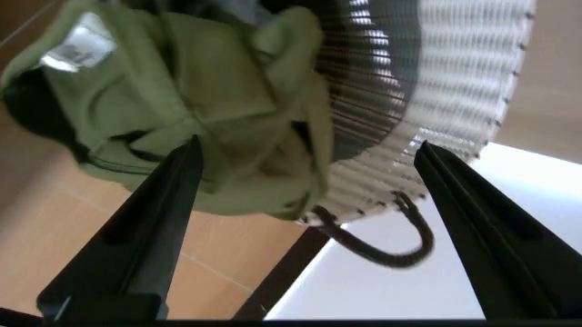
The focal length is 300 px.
The spot at (32, 282) and the spot at (356, 293): how much farther off is the second one, in inches?
8.3
From where the camera stands, is the spot at (371, 196) or the spot at (400, 25) closer?
spot at (371, 196)
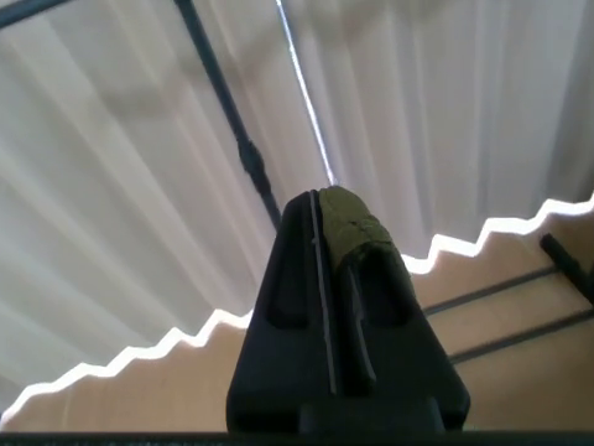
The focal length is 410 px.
The spot at (232, 196) and the spot at (60, 419): how much farther off is the second one, in inches?
14.3
From where the camera stands, is the spot at (404, 221) or the spot at (302, 103) closer?
spot at (302, 103)
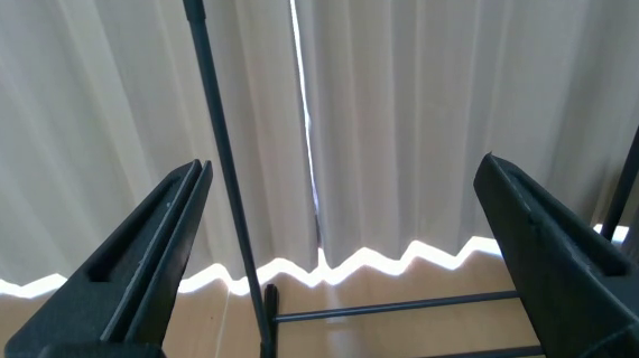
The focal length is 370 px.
The spot at (415, 81) and the spot at (415, 258): how much farther off is the second one, in inches?
9.7
From where the camera stands, is the spot at (301, 11) or the spot at (258, 258) closer?
spot at (301, 11)
